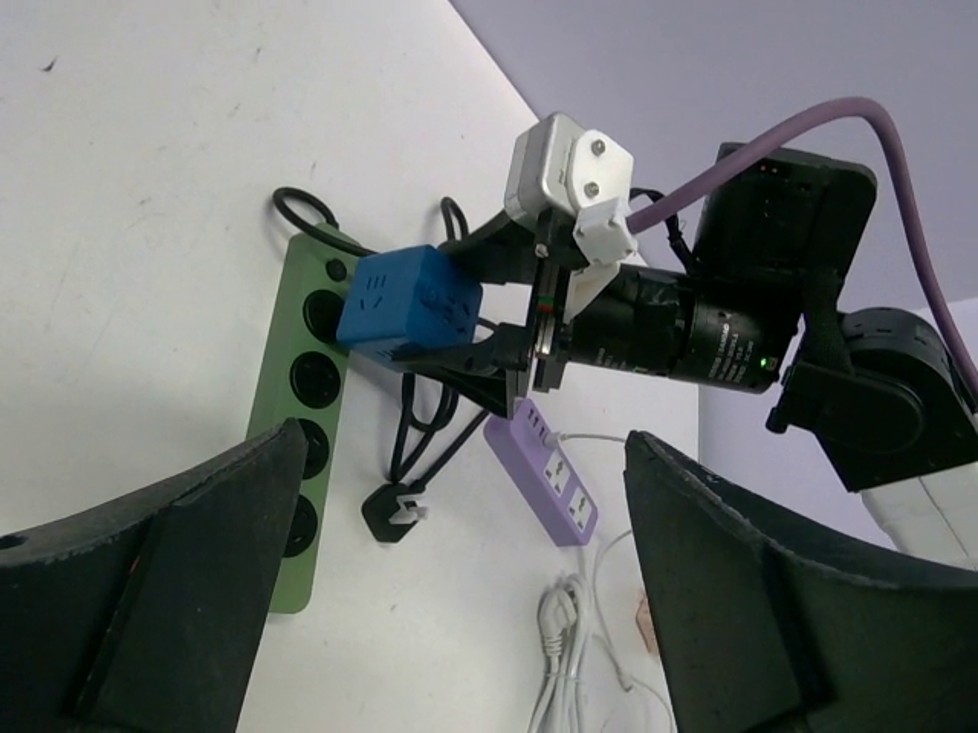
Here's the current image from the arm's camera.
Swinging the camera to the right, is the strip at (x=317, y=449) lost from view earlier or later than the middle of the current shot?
Earlier.
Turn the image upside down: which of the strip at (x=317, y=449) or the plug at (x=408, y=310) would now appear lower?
The plug.
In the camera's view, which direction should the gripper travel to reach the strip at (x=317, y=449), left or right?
Left.
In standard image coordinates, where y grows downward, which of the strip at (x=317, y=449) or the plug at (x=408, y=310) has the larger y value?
The strip.
